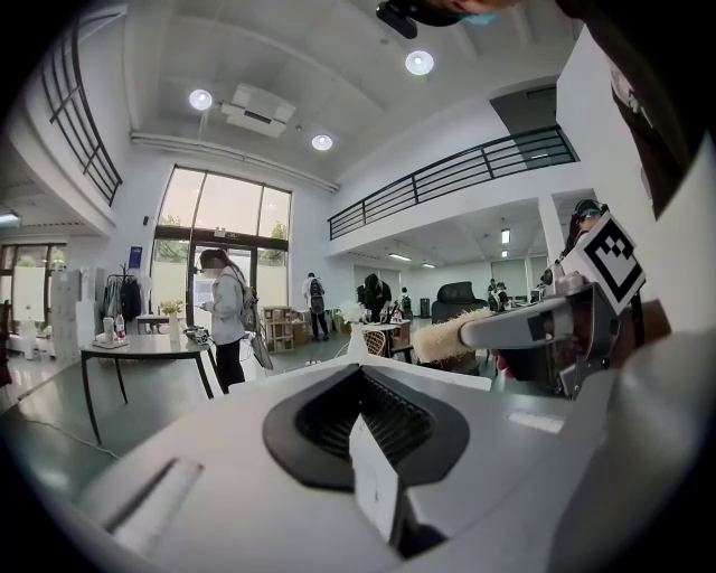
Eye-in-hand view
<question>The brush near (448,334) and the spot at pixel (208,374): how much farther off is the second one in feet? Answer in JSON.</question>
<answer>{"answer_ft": 5.4}</answer>
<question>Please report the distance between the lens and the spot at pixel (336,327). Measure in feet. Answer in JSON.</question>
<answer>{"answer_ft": 16.2}</answer>
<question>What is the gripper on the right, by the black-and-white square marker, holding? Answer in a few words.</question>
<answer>a brush with beige bristles</answer>
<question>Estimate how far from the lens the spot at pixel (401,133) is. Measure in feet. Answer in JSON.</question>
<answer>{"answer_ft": 11.1}</answer>
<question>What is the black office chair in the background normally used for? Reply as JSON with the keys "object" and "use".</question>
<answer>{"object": "office chair", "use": "sitting on"}</answer>
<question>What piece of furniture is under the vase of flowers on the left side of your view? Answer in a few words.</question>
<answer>a table</answer>
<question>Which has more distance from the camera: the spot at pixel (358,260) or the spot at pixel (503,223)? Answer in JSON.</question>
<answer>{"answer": "spot at pixel (358,260)"}</answer>
